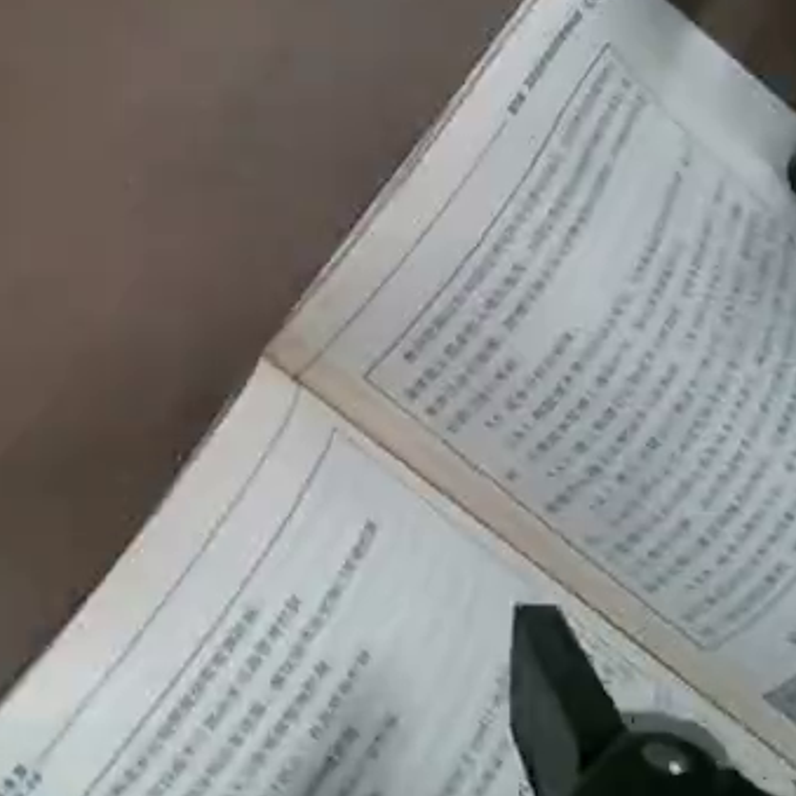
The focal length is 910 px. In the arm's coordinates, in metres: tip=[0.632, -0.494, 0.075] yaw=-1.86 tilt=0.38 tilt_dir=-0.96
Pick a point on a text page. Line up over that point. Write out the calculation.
Text page: at (766, 409)
Where the gripper would land: (219, 590)
Offset right in the image: about 0.141 m
Offset up in the image: about 0.040 m
Image right, in the arm's axes = (cos(yaw), sin(yaw)) = (cos(-1.86), sin(-1.86)) = (-0.285, -0.958)
Image up, in the arm's axes = (-sin(yaw), cos(yaw)) = (0.958, -0.285)
Move = offset right * image right + offset up * image up = 0.141 * (-0.285, -0.958) + 0.040 * (0.958, -0.285) = (-0.002, -0.146) m
New position = tip + move = (0.632, -0.494) + (-0.002, -0.146) = (0.630, -0.640) m
Length of the move = sqrt((-0.002)^2 + (-0.146)^2) = 0.146 m
Already lined up (within 0.02 m)? 0.146 >= 0.02, so no
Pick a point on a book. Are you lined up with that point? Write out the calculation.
Book: at (592, 379)
Where the gripper would land: (219, 590)
Offset right in the image: about 0.092 m
Offset up in the image: about 0.047 m
Image right, in the arm's axes = (cos(yaw), sin(yaw)) = (cos(-1.86), sin(-1.86)) = (-0.285, -0.958)
Image up, in the arm's axes = (-sin(yaw), cos(yaw)) = (0.958, -0.285)
Move = offset right * image right + offset up * image up = 0.092 * (-0.285, -0.958) + 0.047 * (0.958, -0.285) = (0.019, -0.102) m
New position = tip + move = (0.632, -0.494) + (0.019, -0.102) = (0.651, -0.596) m
Length of the move = sqrt(0.019^2 + (-0.102)^2) = 0.104 m
Lined up (within 0.02 m)? 0.104 >= 0.02, so no
